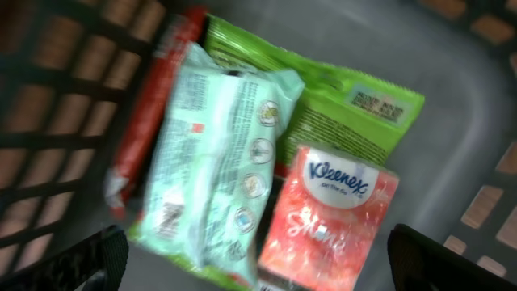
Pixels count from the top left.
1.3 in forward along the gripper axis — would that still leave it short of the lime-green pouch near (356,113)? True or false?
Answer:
True
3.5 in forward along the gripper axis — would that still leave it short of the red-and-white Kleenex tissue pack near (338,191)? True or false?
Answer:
False
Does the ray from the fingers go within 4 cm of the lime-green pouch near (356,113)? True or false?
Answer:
False
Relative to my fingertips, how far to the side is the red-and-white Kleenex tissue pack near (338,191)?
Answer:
Right 4.1 cm
